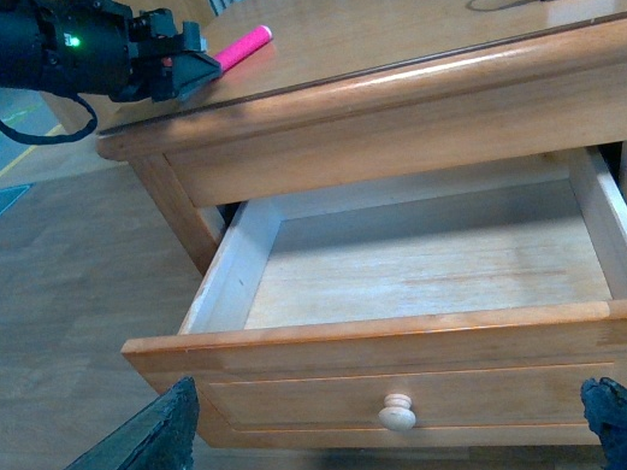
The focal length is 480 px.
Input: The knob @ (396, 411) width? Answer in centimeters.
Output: 2.3
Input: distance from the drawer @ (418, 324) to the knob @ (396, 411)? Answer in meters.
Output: 0.075
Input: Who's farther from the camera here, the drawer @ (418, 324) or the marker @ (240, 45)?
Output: marker
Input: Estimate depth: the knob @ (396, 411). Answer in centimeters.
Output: 32.2
